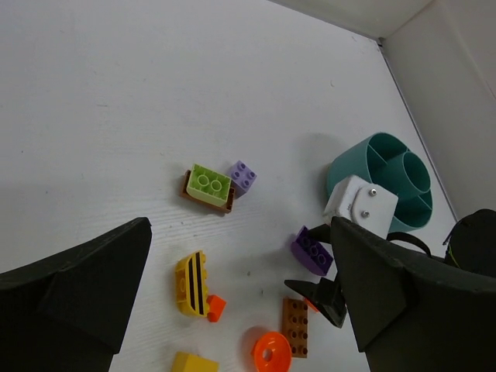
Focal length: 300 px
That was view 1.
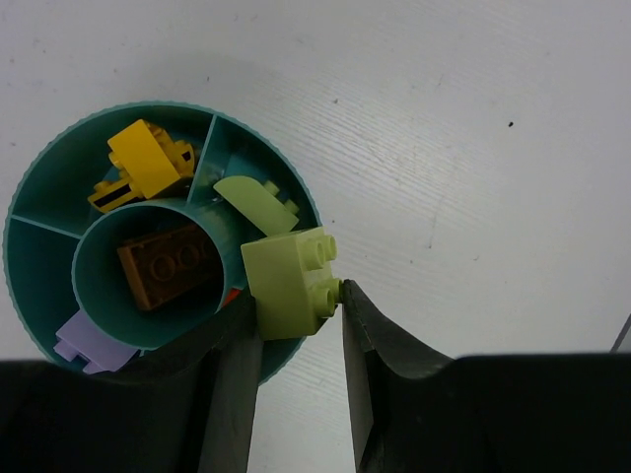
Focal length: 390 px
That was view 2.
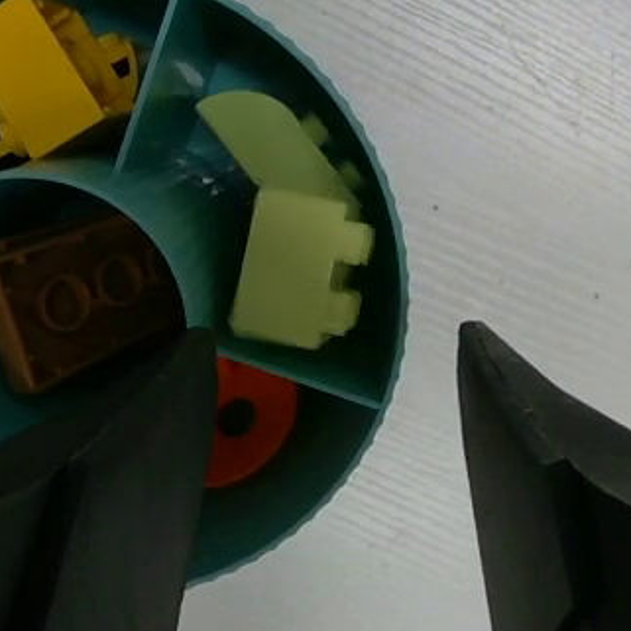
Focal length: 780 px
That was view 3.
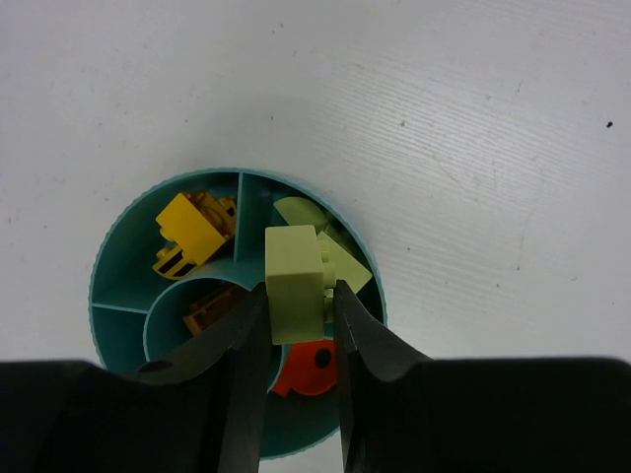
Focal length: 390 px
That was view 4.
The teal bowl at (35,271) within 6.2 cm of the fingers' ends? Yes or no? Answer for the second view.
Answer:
no
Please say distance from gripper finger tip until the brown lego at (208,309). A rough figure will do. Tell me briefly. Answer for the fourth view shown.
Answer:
Estimated at 6 cm.
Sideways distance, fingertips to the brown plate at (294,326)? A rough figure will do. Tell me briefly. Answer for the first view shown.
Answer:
I'd say 6 cm to the right.
